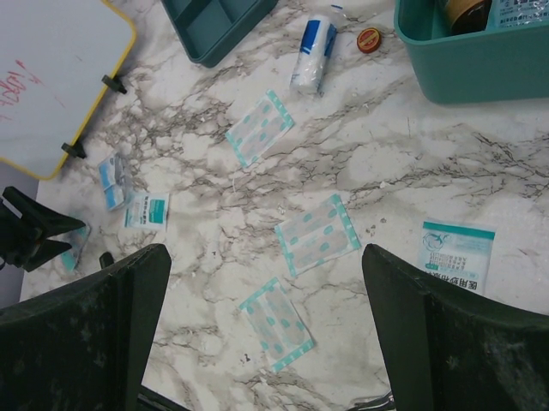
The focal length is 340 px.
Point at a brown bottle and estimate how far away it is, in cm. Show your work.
Pixel: (466, 14)
Edges: (446, 17), (487, 17)
Apparent size = 487 - 446 = 41 px
Actual size ≈ 3.5 cm
Depth = focal length · actual size / apparent size = 340 · 3.5 / 41 = 29.0 cm
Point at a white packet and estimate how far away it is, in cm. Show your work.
Pixel: (147, 209)
Edges: (145, 228), (148, 194)
Apparent size = √((148 - 145)² + (228 - 194)²) = 34 px
Actual size ≈ 5.4 cm
Depth = focal length · actual size / apparent size = 340 · 5.4 / 34 = 54.0 cm
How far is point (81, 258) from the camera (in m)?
0.606
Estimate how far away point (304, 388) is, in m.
0.366
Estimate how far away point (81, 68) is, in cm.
56.5
